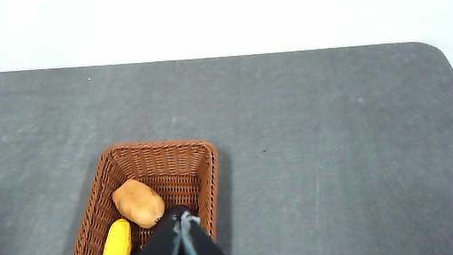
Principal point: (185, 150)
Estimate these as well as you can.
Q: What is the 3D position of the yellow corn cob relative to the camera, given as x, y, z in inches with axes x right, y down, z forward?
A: (-3.7, 5.0, 22.1)
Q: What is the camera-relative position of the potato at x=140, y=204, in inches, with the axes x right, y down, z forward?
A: (-2.6, 3.1, 22.6)
